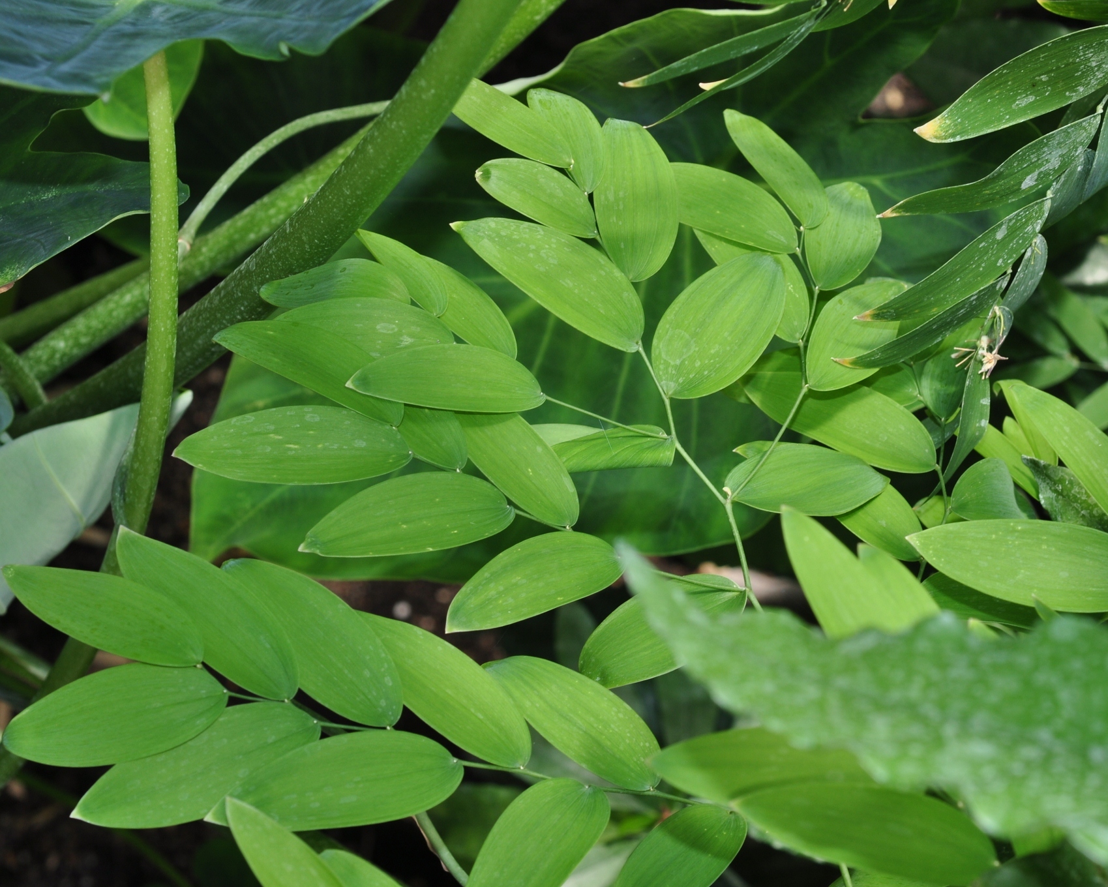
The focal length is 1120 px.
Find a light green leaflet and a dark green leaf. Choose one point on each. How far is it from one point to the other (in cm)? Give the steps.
Light green leaflet: at (195, 768), depth ≈ 32.8 cm
Dark green leaf: at (411, 518), depth ≈ 35.6 cm
Offset across the image ≈ 9.3 cm
Depth offset = 35.6 - 32.8 = 2.8 cm
Total distance = √(offset across the image² + depth offset²) = √(9.3² + 2.8²) = 9.7 cm
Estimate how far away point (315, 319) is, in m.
0.370
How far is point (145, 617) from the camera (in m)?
0.337
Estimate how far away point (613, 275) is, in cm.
37.6
